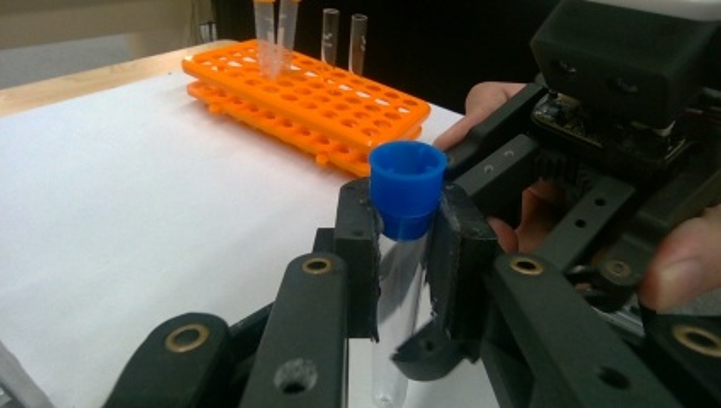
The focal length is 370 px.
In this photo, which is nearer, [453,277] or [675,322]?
[675,322]

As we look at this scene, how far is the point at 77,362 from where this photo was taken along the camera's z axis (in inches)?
7.42

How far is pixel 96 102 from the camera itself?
380 millimetres

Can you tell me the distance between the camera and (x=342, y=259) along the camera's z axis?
80 millimetres

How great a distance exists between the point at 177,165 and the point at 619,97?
318 mm

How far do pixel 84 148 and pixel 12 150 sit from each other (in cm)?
4.9

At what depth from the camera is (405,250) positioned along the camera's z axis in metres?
0.098

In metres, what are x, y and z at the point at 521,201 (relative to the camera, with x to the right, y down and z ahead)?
(0.075, -0.001, 0.172)

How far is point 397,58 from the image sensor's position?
1145 mm

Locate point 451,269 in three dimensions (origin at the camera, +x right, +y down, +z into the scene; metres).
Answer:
(0.020, 0.014, 0.081)

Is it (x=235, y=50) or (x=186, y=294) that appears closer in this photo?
(x=186, y=294)

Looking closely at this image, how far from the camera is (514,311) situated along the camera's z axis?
0.064 meters

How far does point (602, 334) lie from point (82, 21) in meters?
1.791

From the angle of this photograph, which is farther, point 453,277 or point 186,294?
point 186,294

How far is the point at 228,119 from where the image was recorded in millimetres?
393

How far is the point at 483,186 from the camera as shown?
0.140m

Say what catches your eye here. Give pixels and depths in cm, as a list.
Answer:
- blue cap (408, 181): 8.6 cm

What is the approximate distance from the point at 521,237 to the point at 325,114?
22.8cm
